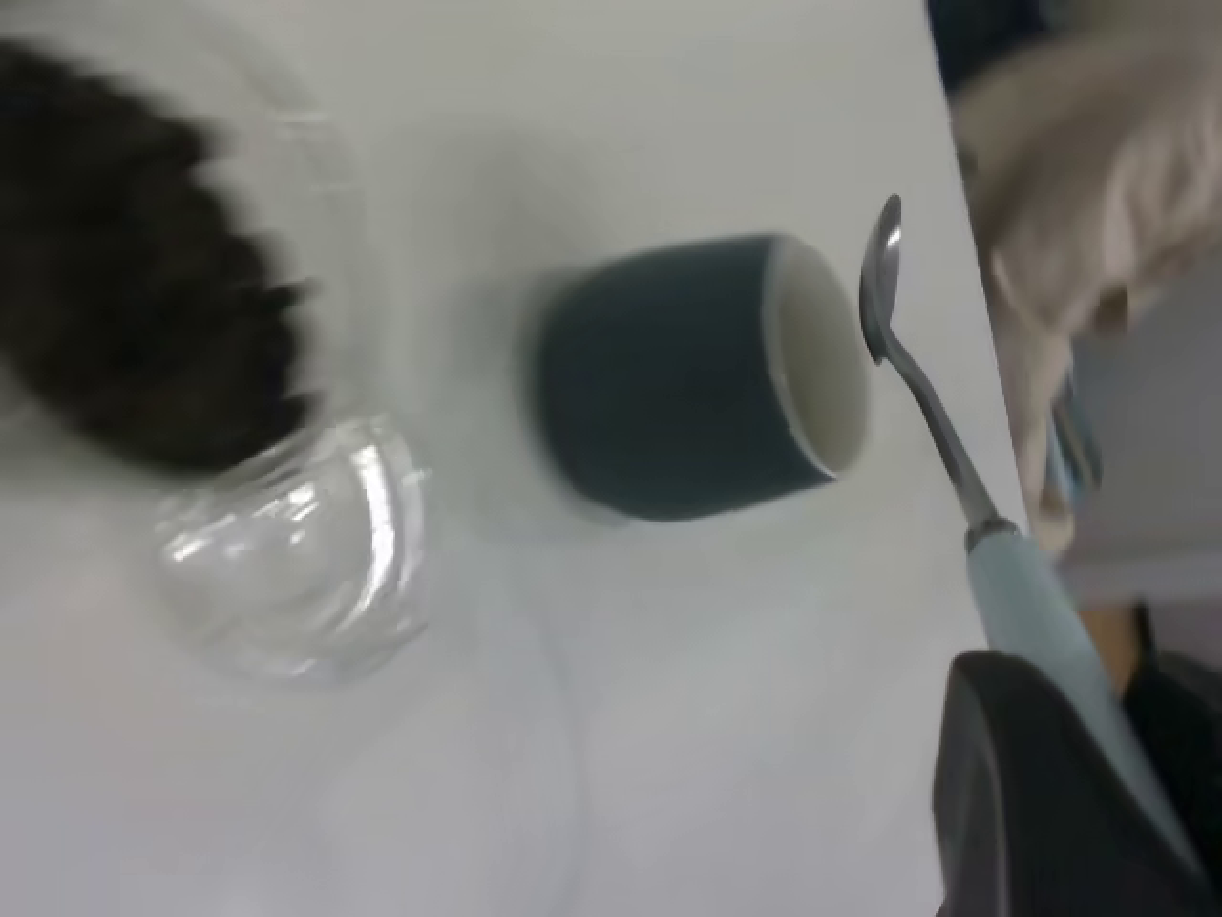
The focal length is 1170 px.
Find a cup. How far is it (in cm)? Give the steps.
Position in the image: (701, 367)
Edge pixels: (674, 247), (727, 509)
Apparent span = √((727 - 674)² + (509 - 247)²) = 267 px
True span ≈ 8.9 cm
Distance from the camera = focal length · true span / apparent span = 1170 · 8.9 / 267 = 39.0 cm
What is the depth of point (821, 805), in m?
0.55
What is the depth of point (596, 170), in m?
0.44
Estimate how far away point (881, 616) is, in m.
0.63
